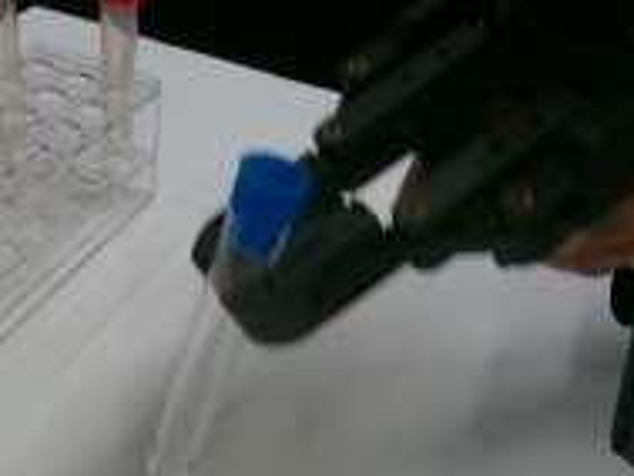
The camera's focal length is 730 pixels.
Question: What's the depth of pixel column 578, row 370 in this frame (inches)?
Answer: 14.1 in

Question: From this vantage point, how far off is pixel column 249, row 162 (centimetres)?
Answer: 16.0 cm

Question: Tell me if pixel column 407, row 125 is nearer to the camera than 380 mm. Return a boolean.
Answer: true

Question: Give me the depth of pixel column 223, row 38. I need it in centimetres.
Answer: 108.0 cm

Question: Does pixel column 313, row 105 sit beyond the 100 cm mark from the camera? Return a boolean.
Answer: false

